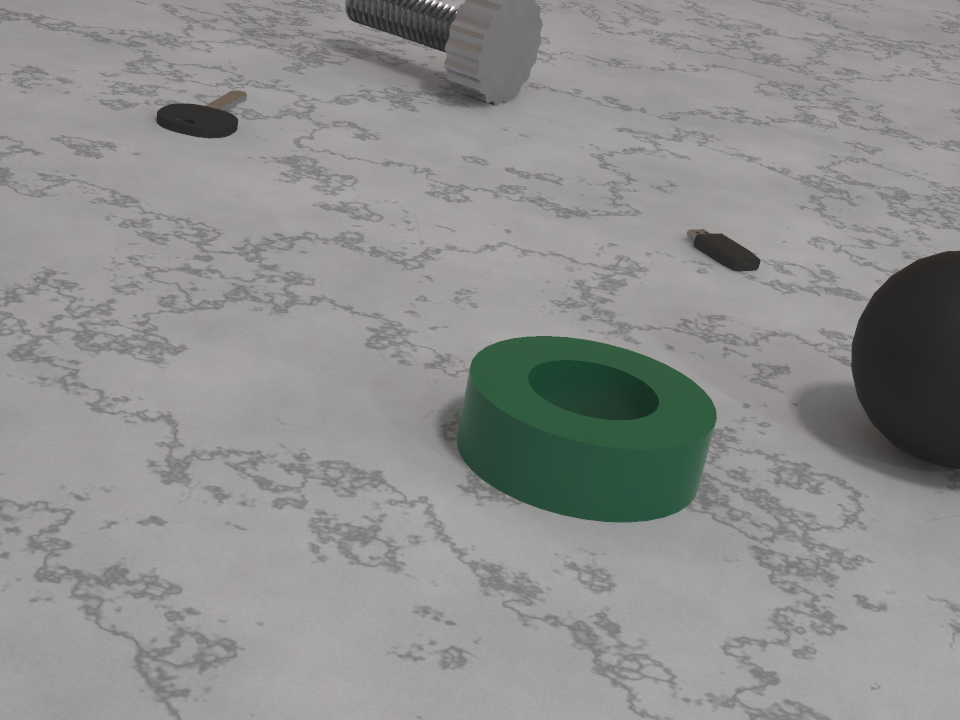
The estimated distance from the plug at <724, 250> to the key at <202, 117> is 19.2 centimeters.
The camera is separated from the plug at <724, 250> by 55.1 centimeters.
Between the surface at <227, 24> and the key at <202, 117>, the one more in the foreground is the key at <202, 117>.
Relative to the camera, the bolt at <468, 38> sits at a depth of 66.3 centimeters.
The camera sees the surface at <128, 149> at a depth of 55.4 centimeters.
The actual distance between the surface at <473, 346> and the bolt at <468, 38> is close to 24.5 centimeters.
